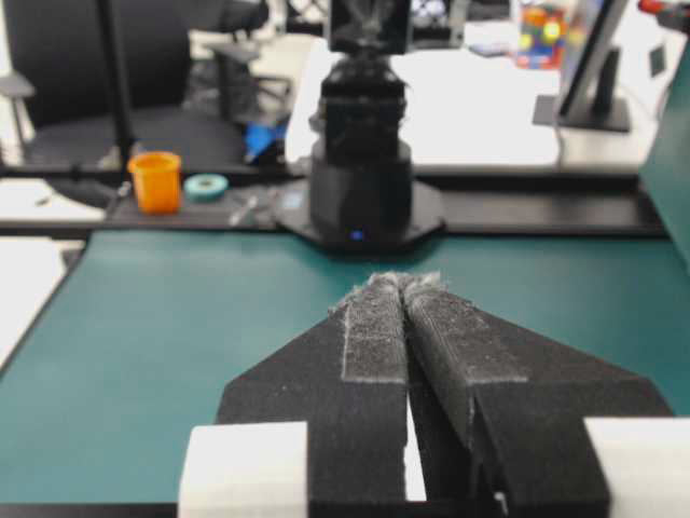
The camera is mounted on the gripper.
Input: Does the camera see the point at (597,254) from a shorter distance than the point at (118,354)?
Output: No.
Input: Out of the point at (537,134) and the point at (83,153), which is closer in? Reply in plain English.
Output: Between the point at (537,134) and the point at (83,153), the one closer to the camera is the point at (537,134).
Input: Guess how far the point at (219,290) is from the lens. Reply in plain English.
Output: The depth at the point at (219,290) is 28.6 inches.
